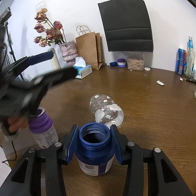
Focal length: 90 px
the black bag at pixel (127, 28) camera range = 35 centimeters.
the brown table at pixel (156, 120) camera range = 21 centimeters.
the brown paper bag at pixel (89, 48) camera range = 56 centimeters.
